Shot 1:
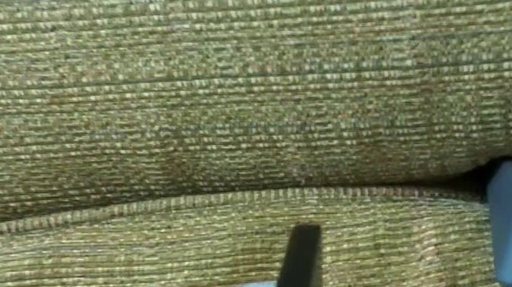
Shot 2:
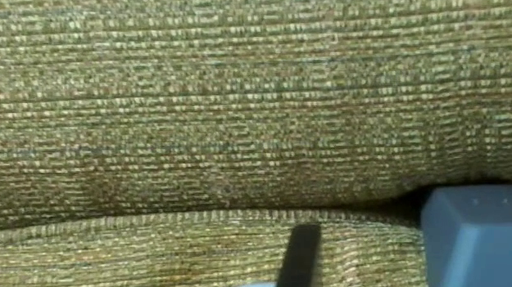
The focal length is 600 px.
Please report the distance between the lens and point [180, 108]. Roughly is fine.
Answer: 23 cm
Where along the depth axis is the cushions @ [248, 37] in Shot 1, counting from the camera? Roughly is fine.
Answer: 22 cm
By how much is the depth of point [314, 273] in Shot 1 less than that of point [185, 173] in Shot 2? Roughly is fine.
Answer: 11 cm
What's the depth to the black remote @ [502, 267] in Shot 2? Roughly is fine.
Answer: 15 cm
